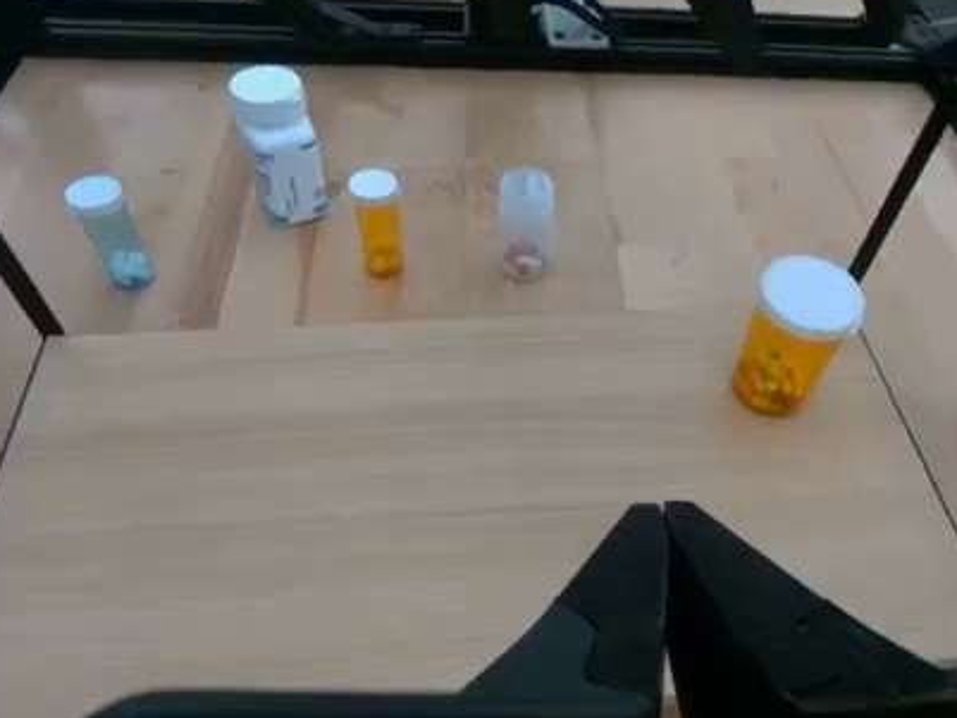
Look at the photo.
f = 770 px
Should the end effector go left or right so it's aligned with the pale blue bottle at x=94, y=194? Use a full sentence.
In the photo, the pale blue bottle at x=94, y=194 is found to the left of the gripper.

Forward distance along the approach axis, fingertips to the pale blue bottle at x=94, y=194, in cm? Use a full sentence.
The approach depth from the fingertips to the pale blue bottle at x=94, y=194 is about 31.6 centimetres.

What is the distance between the camera and the orange medicine bottle at x=810, y=313, in cm? Use a full sentence.
Measured from the camera, the orange medicine bottle at x=810, y=313 is 32.2 centimetres away.

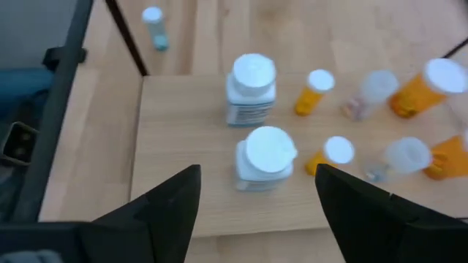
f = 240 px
Should the end effector go left or right so it's aligned with the white-capped white plastic bottle at x=381, y=85? Use a full sentence.
In the photo, the white-capped white plastic bottle at x=381, y=85 is found to the right of the gripper.

Forward distance along the approach axis, fingertips to the small pale blue bottle at x=151, y=15, in cm? Use a full sentence.
The approach depth from the fingertips to the small pale blue bottle at x=151, y=15 is about 27.1 centimetres.

What is the distance between the camera and the white cap at x=270, y=148, in cm? Use a full sentence.
Measured from the camera, the white cap at x=270, y=148 is 18.5 centimetres away.

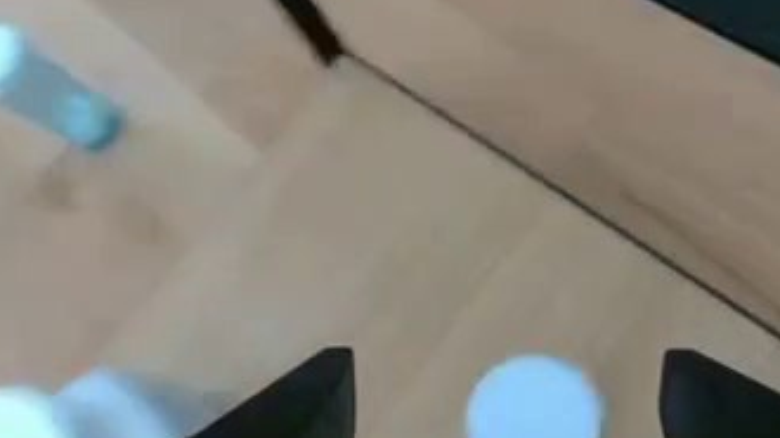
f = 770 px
Should the end effector go left or right so it's aligned with the small pale blue bottle at x=13, y=76? Use a full sentence.
In the photo, the small pale blue bottle at x=13, y=76 is found to the left of the gripper.

Forward distance along the approach axis, fingertips to the small pale blue bottle at x=13, y=76, in cm? Use a full sentence.
The approach depth from the fingertips to the small pale blue bottle at x=13, y=76 is about 18.8 centimetres.

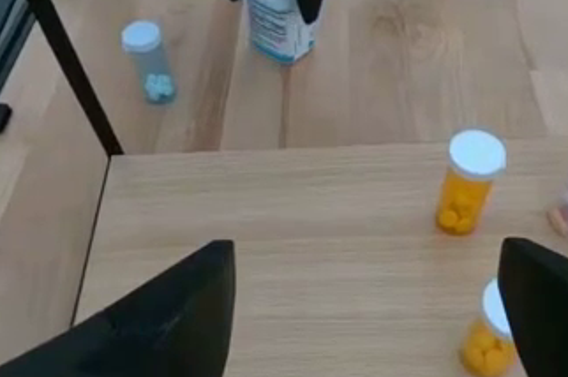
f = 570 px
Should the end effector go left or right so it's aligned with the white bottle at x=283, y=37? Use a full sentence.
In the photo, the white bottle at x=283, y=37 is found to the left of the gripper.

Forward distance along the approach axis, fingertips to the white bottle at x=283, y=37, in cm? Use a full sentence.
The approach depth from the fingertips to the white bottle at x=283, y=37 is about 35.4 centimetres.

